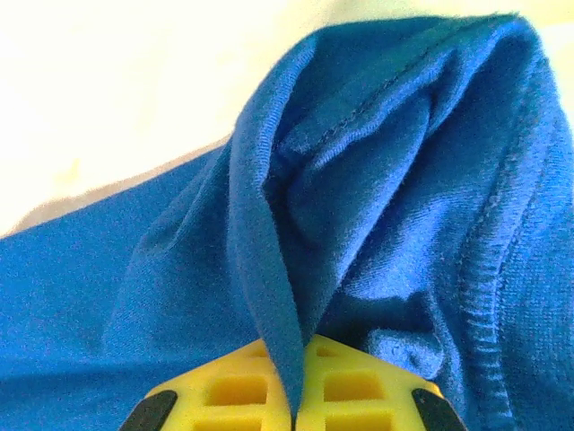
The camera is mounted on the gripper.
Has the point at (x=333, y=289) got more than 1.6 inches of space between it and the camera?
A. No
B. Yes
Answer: B. Yes
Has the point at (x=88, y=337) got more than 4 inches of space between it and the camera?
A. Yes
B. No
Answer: A. Yes
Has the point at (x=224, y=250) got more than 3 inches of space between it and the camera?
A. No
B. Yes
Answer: B. Yes
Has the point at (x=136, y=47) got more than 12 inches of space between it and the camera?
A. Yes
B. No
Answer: B. No
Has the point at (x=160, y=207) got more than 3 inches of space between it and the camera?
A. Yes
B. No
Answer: A. Yes
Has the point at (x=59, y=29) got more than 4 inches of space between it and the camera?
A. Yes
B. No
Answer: A. Yes
